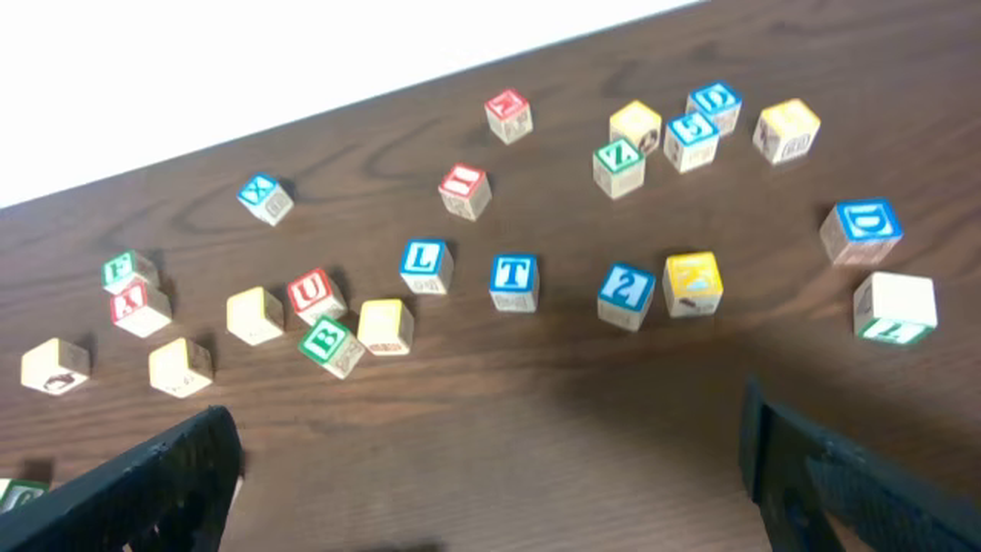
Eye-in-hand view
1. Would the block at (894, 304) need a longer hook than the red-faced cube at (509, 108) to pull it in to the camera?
no
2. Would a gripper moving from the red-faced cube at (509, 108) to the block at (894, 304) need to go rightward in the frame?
yes
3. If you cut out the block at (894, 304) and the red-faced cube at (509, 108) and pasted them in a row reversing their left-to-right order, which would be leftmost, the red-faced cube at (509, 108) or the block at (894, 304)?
the block
